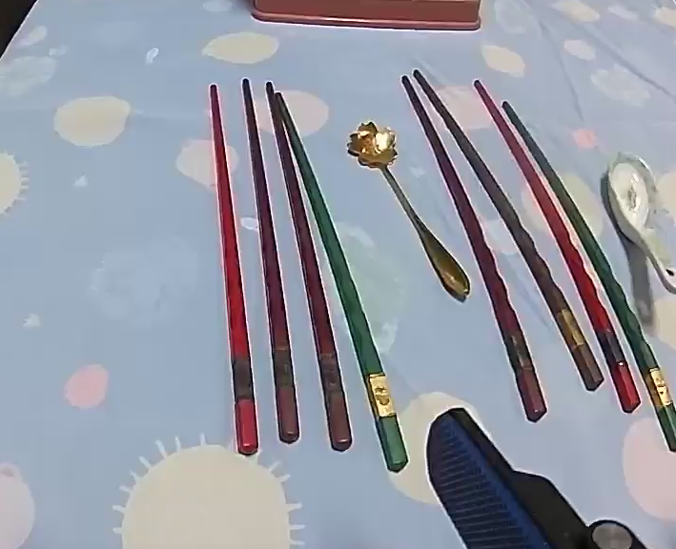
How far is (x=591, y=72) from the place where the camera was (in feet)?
1.357

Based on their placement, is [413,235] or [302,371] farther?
[413,235]

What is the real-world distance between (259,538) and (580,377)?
6.07 inches

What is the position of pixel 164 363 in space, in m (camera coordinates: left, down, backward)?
(0.071, 0.038, -0.236)

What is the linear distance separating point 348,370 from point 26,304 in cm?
15.2

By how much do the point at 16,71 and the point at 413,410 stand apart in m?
0.358

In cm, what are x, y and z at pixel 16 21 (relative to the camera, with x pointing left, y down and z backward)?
(31.4, -26.1, -49.0)

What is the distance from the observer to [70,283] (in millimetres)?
256

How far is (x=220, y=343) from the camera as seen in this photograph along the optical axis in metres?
0.244

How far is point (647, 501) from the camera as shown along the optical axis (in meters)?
0.213

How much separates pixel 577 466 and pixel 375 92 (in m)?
0.254

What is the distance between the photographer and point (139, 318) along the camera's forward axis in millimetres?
248

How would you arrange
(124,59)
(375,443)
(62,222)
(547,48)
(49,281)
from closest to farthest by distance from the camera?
1. (375,443)
2. (49,281)
3. (62,222)
4. (124,59)
5. (547,48)

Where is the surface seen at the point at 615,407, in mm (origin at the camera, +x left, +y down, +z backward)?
(-129, 59, -241)

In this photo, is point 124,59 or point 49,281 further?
point 124,59

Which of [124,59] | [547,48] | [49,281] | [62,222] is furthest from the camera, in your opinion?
[547,48]

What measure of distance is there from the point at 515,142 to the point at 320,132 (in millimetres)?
121

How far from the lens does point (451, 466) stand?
112 millimetres

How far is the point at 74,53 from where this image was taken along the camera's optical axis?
38.0cm

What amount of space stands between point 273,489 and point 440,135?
0.227 meters

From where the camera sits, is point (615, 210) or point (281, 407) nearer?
point (281, 407)

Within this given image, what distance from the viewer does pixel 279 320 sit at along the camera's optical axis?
0.830 ft

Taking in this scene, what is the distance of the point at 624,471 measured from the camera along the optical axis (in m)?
0.222
